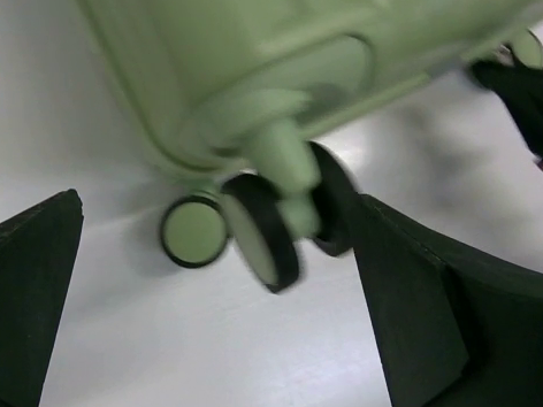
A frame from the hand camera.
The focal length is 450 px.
remaining TCP advance to the small black caster wheel at column 262, row 237 - 0.6 centimeters
the luggage at column 262, row 7 forward distance from tips along the gripper's axis - 6.4 centimeters
tool tip to the twin-wheeled caster at column 193, row 231 - 19.8 centimeters
the small black caster wheel at column 262, row 237 lateral offset from jaws - 1.7 centimeters to the right
L/R of the luggage at column 262, row 7 w.r.t. gripper - Right
